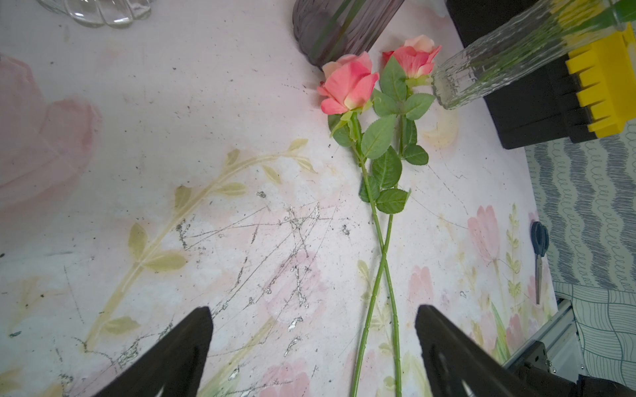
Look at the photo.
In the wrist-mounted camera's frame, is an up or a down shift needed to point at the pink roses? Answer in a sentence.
Pointing the TCP at the pink roses means moving it in the image up.
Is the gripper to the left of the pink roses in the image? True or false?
True
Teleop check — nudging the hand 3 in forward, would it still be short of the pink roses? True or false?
True
